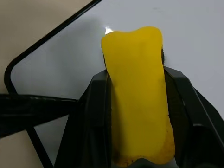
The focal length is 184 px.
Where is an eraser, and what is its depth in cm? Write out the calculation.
Pixel: (136, 87)
Edges: (131, 32), (144, 158)
Size in the image = √((144 - 131)² + (158 - 32)²) = 127 px
True size ≈ 6.3 cm
Distance = focal length · true size / size in the image = 184 · 6.3 / 127 = 9.1 cm
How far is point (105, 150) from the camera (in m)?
0.064
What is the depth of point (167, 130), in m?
0.081
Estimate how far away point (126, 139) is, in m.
0.082
